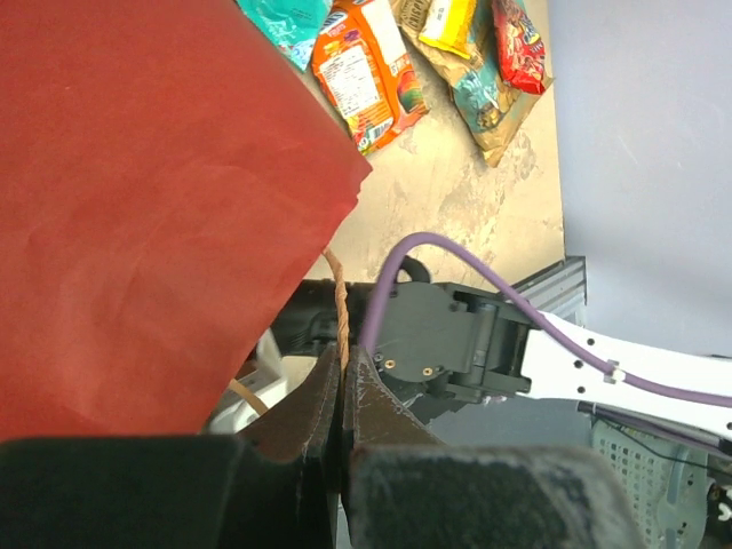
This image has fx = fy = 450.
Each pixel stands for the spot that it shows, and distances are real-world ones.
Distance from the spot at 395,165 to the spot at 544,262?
Just about 0.38 metres.
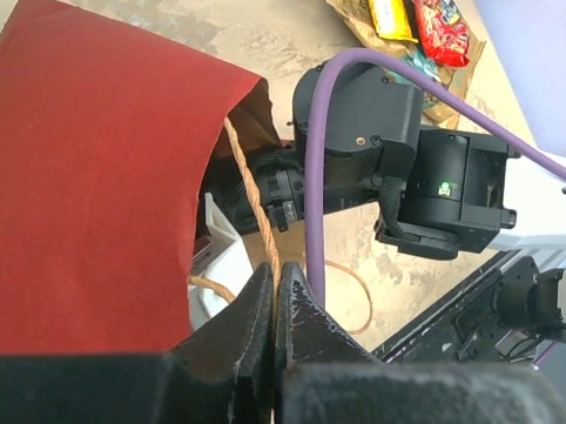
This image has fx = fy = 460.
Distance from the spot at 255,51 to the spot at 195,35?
Just about 0.07 metres.
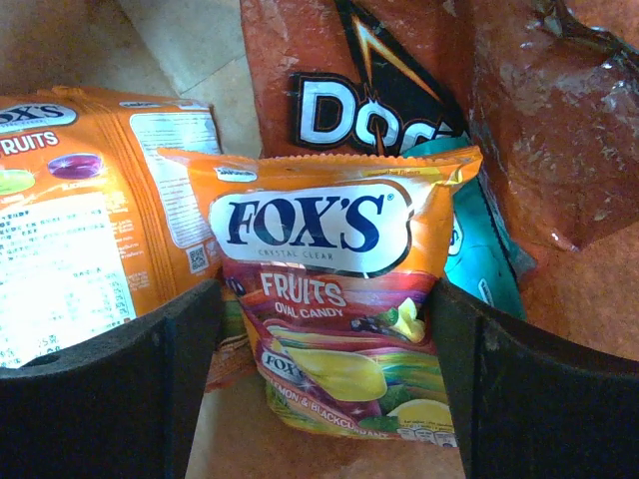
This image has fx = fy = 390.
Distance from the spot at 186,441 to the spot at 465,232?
Just about 0.14 metres.
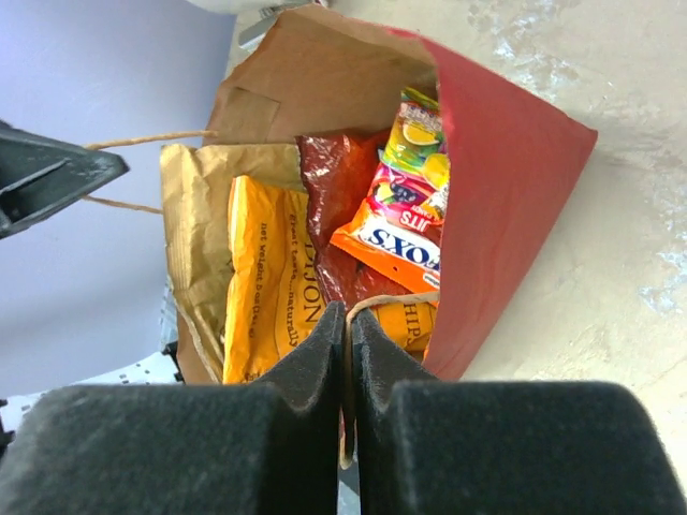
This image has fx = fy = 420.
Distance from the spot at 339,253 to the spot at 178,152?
Just about 0.16 metres.
